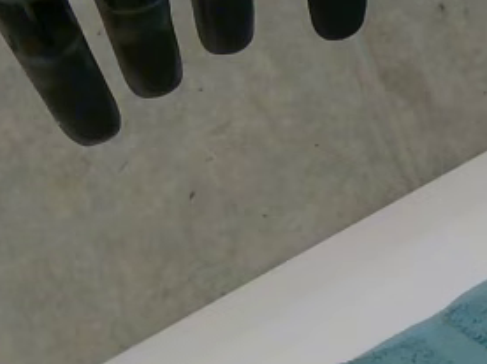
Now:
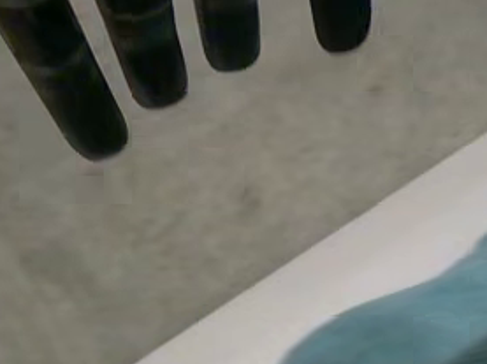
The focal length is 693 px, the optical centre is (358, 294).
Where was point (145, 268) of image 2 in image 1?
[469, 91]
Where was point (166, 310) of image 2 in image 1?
[481, 128]
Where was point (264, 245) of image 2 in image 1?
out of view
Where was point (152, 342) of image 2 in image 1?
[467, 153]
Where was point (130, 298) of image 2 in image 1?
[456, 115]
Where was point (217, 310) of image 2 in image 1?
out of view
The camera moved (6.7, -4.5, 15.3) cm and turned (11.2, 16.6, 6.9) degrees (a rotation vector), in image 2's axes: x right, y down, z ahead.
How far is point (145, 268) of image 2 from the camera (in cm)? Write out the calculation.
Match in image 1: (469, 91)
Lens distortion: small
Without the rotation = (469, 91) rotated by (-11.2, -16.6, -6.9) degrees = (250, 233)
Disparity in x = 250 - 145 = 105 px
Pixels from centre = 250 - 358 = -108 px
Depth = (focal length * move right - pixels from centre * move ahead) / disparity = (693 * 6.7 - (-108) * 15.3) / 105 = (4643.1 - (-1652.4)) / 105 = 6295.5 / 105 = 60.0 cm
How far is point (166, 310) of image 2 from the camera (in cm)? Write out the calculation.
Match in image 1: (481, 128)
Lens distortion: small
Without the rotation = (481, 128) rotated by (-11.2, -16.6, -6.9) degrees = (266, 267)
Disparity in x = 266 - 166 = 100 px
Pixels from centre = 266 - 358 = -92 px
Depth = (focal length * move right - pixels from centre * move ahead) / disparity = (693 * 6.7 - (-92) * 15.3) / 100 = (4643.1 - (-1407.6)) / 100 = 6050.7 / 100 = 60.5 cm
